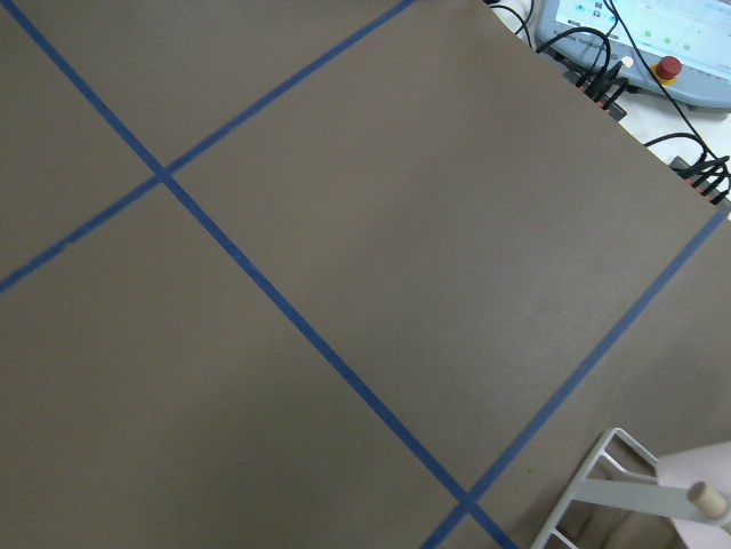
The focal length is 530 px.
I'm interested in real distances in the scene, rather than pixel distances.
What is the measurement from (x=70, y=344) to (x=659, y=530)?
51.1 centimetres

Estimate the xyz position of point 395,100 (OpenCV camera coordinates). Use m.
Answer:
(0.030, -0.179, 0.549)

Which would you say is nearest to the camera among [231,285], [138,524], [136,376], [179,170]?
[138,524]

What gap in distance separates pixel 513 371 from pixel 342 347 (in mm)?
154

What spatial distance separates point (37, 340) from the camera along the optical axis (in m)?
0.433

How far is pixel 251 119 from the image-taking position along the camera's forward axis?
0.523m

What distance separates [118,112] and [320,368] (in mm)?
315

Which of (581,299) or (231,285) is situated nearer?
(231,285)

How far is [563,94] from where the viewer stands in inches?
22.66

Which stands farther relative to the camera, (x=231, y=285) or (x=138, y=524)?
(x=231, y=285)

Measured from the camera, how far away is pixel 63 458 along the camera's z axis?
0.407m

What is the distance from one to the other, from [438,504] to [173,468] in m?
0.213

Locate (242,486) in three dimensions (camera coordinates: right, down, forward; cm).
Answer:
(-9.8, 16.8, 41.5)

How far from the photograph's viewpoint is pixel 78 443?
1.351 feet

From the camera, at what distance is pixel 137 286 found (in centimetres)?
45.7

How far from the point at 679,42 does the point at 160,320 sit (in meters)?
0.750

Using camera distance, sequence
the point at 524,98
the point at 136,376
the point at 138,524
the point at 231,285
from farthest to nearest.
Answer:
the point at 524,98
the point at 231,285
the point at 136,376
the point at 138,524

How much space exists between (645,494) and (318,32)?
515 millimetres

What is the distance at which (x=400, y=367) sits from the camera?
459 mm

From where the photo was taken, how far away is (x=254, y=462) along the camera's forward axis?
422 mm

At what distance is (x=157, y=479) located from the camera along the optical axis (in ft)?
1.345

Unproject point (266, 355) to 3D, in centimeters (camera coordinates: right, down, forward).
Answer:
(-8.5, 7.0, 45.0)

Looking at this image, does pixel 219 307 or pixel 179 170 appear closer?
pixel 219 307
